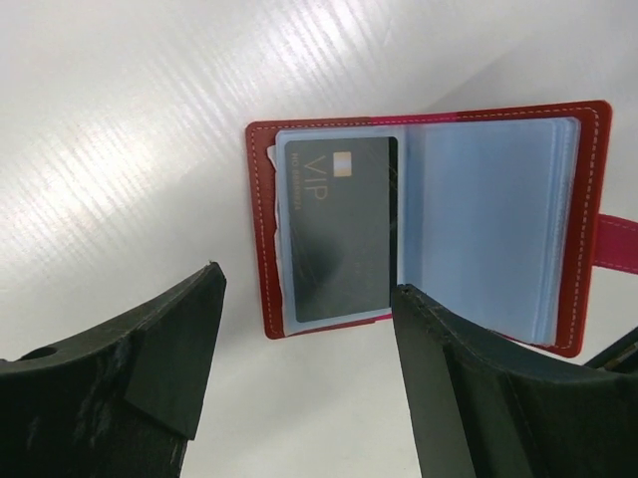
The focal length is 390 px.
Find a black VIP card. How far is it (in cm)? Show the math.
Pixel: (342, 179)
Opposite edges: (340, 139), (349, 314)
Apparent size = √((349 - 340)² + (314 - 139)²) = 175 px
True size ≈ 8.6 cm
Depth = focal length × true size / apparent size = 390 × 8.6 / 175 = 19.2 cm
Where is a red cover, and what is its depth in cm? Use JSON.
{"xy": [592, 114], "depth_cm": 13.4}
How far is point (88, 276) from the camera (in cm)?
17.2
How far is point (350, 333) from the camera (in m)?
0.21
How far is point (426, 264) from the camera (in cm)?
19.4
